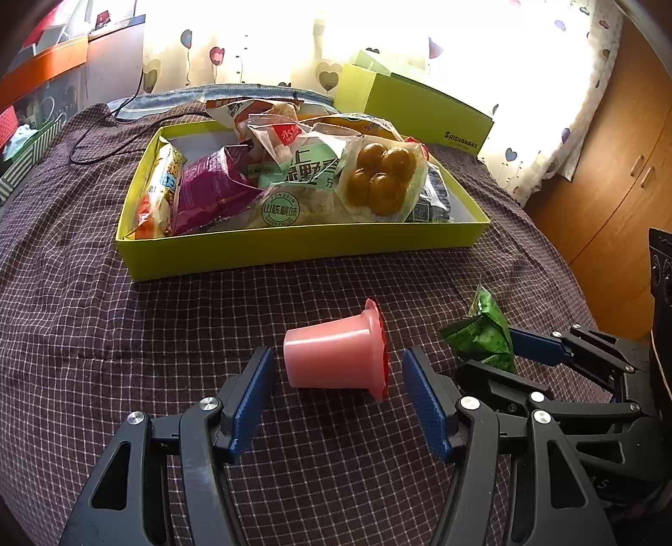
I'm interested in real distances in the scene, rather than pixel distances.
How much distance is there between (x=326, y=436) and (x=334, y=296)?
7.8cm

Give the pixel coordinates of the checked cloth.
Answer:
(80, 339)

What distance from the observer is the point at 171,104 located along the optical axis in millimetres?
306

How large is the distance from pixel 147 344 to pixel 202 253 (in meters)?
0.056

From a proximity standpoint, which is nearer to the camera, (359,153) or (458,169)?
(359,153)

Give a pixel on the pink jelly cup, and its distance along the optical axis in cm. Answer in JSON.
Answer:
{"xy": [336, 355], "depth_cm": 10.0}

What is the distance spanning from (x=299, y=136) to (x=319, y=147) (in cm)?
1.5

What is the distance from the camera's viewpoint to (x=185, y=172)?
13.7 cm

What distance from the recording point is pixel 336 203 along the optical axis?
0.151 meters

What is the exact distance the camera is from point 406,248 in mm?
191

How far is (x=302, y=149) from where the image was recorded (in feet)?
0.471

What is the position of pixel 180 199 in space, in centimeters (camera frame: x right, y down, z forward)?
(-9.0, -4.3, 12.9)

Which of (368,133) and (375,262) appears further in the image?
(368,133)

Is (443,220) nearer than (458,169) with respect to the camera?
Yes

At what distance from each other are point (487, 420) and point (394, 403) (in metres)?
0.068

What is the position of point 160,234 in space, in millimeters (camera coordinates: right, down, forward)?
(-100, -23, 126)

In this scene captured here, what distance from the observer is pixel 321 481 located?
0.295ft

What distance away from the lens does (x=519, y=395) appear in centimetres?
9.2

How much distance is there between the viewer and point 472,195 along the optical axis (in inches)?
12.42
